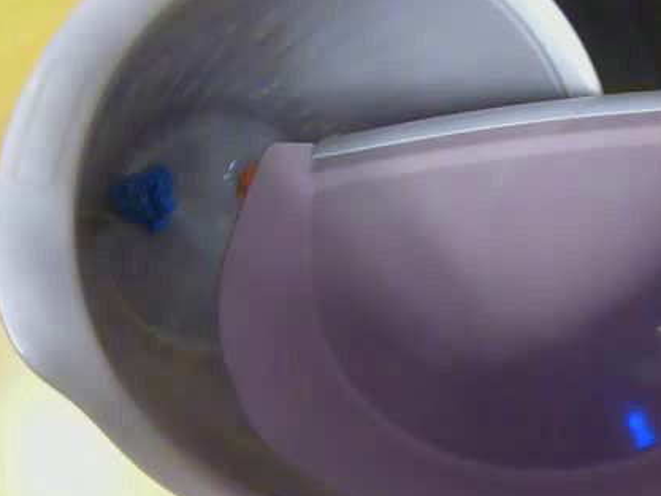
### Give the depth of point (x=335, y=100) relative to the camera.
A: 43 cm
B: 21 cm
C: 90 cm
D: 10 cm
B: 21 cm

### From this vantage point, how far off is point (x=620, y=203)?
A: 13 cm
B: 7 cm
A: 13 cm

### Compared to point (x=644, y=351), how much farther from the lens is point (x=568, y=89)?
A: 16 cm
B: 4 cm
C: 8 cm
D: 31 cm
B: 4 cm

